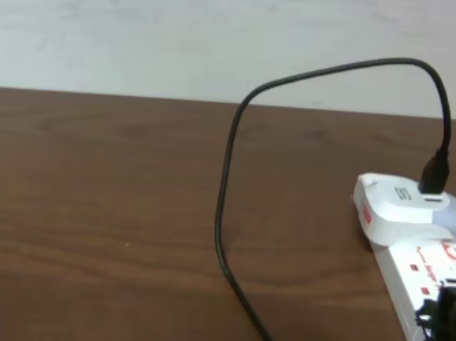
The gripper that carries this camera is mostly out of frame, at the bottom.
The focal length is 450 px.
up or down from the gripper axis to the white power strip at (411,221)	down
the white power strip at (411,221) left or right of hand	right
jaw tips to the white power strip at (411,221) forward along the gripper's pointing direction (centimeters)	20.6
